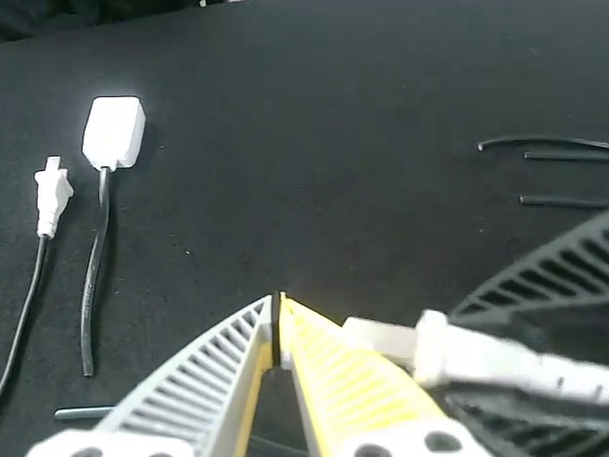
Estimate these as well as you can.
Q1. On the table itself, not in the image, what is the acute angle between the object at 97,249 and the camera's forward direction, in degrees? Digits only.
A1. 12

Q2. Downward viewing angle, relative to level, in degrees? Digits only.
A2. 55

